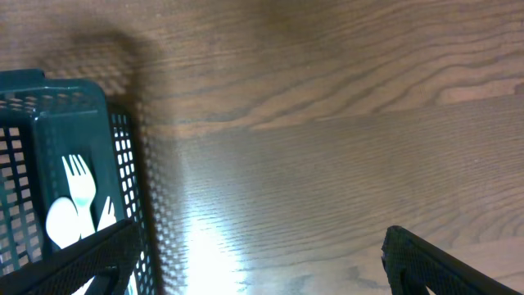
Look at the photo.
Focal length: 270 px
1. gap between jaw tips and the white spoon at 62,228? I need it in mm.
Approx. 276 mm
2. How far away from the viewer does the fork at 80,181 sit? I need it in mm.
Approx. 276 mm
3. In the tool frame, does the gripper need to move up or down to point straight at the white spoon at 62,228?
Down
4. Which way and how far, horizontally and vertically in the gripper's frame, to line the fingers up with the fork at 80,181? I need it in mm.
Left 189 mm, then down 77 mm
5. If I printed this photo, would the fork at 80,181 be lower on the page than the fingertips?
No
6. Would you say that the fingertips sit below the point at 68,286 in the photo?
No
